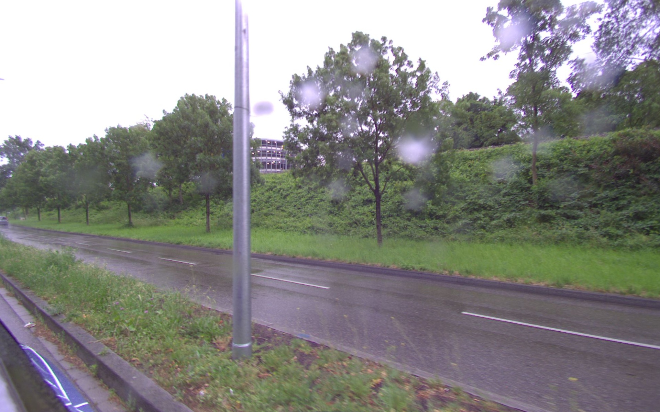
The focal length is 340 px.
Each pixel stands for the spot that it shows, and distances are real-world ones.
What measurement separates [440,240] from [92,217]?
56476 mm

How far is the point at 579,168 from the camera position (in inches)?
691

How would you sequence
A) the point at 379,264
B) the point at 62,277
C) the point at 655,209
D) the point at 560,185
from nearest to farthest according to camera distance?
the point at 62,277 → the point at 379,264 → the point at 655,209 → the point at 560,185

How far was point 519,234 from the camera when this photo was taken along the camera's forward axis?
14993 mm

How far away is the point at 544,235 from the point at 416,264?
7.34m

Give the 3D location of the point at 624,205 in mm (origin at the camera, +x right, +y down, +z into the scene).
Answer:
(12471, 9, 14262)

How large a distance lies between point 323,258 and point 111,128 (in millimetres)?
31921

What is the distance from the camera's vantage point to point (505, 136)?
4421 centimetres

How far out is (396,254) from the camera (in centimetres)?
1193

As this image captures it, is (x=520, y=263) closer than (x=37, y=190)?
Yes

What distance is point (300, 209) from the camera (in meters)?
27.7

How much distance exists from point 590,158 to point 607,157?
83cm

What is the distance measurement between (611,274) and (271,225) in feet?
64.7

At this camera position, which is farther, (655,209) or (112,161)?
(112,161)

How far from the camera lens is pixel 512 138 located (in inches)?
1539

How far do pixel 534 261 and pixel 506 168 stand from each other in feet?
40.0

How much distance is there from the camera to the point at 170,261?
509 inches

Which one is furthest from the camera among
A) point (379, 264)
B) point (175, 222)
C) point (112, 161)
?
point (175, 222)

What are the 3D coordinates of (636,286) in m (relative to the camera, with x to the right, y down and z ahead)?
(6.58, 1.67, 7.23)

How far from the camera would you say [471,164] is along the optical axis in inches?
893

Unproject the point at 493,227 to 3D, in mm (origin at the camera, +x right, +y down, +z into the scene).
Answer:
(7847, 1028, 15967)

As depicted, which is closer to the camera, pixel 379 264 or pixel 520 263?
pixel 520 263

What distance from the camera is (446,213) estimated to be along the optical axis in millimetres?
18788
